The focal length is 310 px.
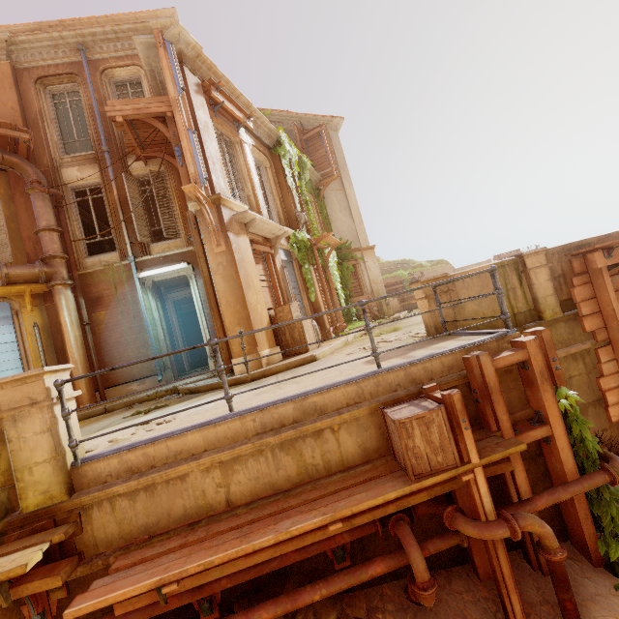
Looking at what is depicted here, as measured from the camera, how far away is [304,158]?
15.5 meters

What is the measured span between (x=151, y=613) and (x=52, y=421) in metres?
2.33

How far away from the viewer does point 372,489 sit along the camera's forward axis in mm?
3328

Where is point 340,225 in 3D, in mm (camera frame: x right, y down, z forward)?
(1917, -5102, 18875)

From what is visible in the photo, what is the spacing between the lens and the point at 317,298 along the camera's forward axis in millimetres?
13039

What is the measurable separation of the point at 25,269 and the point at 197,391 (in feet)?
22.7

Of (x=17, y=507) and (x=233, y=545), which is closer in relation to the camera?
(x=233, y=545)

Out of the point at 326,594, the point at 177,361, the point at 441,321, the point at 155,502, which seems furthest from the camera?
the point at 177,361

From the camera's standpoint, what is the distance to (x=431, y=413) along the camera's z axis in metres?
3.36

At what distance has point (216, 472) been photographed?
366 cm

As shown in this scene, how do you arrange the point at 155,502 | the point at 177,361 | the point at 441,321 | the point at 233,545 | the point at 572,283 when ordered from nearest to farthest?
the point at 233,545
the point at 155,502
the point at 441,321
the point at 572,283
the point at 177,361

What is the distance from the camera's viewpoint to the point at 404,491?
321 cm

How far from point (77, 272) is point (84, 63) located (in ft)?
25.0

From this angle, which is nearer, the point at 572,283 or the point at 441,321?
the point at 441,321

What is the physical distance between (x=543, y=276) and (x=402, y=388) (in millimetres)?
4796

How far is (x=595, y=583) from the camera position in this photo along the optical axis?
12.0 ft

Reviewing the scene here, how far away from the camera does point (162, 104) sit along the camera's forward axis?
29.6 feet

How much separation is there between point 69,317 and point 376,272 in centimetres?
1524

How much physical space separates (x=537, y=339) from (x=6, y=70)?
686 inches

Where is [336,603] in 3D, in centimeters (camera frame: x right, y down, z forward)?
(30, 329, 347)

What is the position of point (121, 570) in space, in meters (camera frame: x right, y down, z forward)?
(-1.93, 2.68, 3.18)

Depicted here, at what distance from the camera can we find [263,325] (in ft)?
27.4

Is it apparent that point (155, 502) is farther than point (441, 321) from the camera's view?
No
